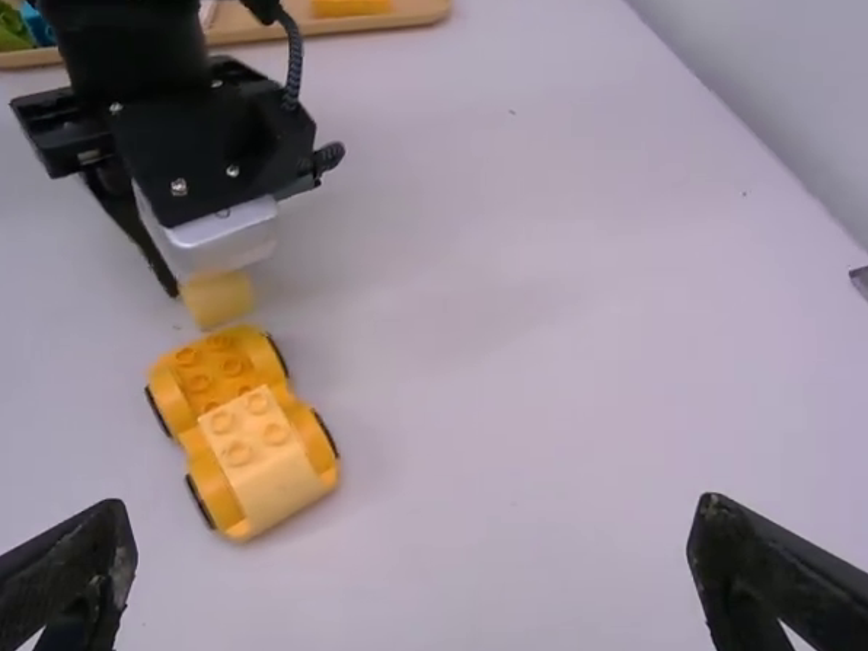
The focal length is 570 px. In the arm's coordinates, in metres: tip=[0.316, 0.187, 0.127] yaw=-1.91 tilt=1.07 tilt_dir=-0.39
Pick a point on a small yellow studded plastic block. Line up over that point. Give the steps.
Small yellow studded plastic block: pixel (259, 452)
Where the gripper would land: (372, 640)
Offset right in the image ≈ -0.049 m
Offset up in the image ≈ 0.062 m
Image right, in the arm's axes = (cos(yaw), sin(yaw)) = (cos(-1.91), sin(-1.91)) = (-0.333, -0.943)
Image up, in the arm's axes = (-sin(yaw), cos(yaw)) = (0.943, -0.333)
Move = offset right × image right + offset up × image up = -0.049 × (-0.333, -0.943) + 0.062 × (0.943, -0.333) = (0.075, 0.026) m
Target = tip + move = (0.316, 0.187) + (0.075, 0.026) = (0.391, 0.213) m
Distance to move = √(0.075² + 0.026²) = 0.079 m
Lined up before the move (within 0.02 m)? 0.079 ≥ 0.02, so no
